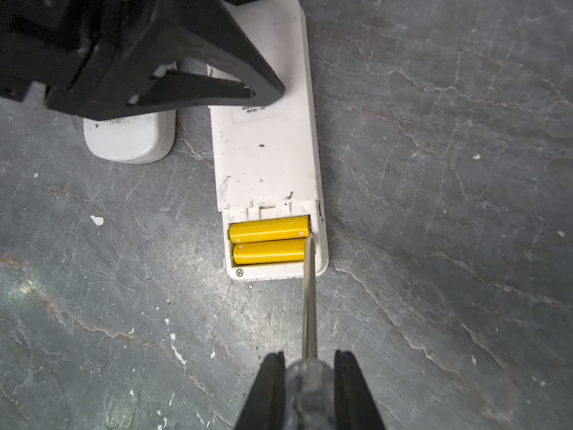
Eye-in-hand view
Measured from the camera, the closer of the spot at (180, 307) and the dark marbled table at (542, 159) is the dark marbled table at (542, 159).
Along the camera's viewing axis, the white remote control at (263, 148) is 6.1 inches out.
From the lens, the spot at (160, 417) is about 7.7 inches away.
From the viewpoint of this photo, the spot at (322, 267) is 6.1 inches away.
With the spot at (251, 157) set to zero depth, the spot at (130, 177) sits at 1.9 inches.
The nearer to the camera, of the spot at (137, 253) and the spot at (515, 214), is the spot at (515, 214).
